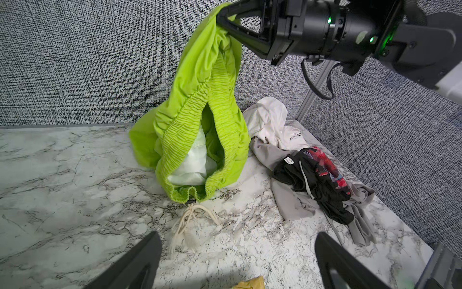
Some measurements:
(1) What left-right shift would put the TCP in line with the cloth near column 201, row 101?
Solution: 0.049 meters to the left
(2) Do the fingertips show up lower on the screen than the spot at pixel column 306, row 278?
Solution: no
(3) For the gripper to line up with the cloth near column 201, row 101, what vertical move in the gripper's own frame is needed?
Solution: 0.038 meters up
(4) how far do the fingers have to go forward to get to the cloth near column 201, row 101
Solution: about 0.178 meters
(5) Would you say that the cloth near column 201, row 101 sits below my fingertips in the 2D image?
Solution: no
